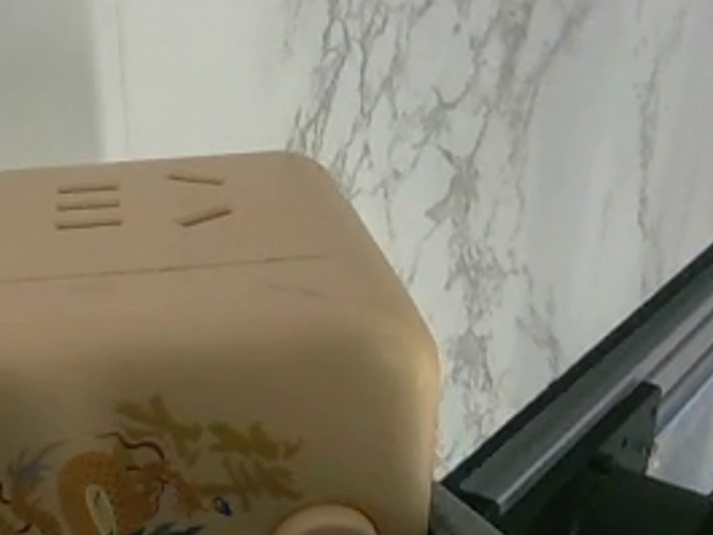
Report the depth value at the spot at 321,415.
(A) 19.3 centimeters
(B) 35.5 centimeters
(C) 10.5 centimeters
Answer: (C)
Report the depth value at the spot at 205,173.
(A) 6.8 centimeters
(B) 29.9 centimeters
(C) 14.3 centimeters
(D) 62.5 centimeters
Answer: (C)
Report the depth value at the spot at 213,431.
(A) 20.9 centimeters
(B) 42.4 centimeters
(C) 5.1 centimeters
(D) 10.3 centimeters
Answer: (D)
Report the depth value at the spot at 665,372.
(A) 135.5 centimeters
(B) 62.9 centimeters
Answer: (B)
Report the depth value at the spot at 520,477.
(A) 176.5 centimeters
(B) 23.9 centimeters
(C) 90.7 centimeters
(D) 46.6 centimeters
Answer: (D)
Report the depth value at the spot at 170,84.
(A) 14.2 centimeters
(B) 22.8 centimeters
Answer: (B)
